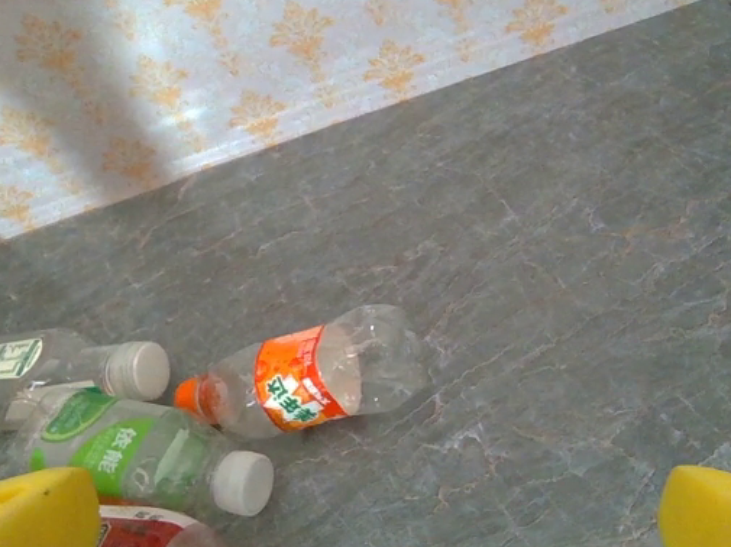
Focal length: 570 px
The white cap located at 243,476 is at a depth of 292 mm.
The camera depth at the green label located at 89,404 is 339 mm.
The width across the white cap located at 243,476 works out to 33 mm.
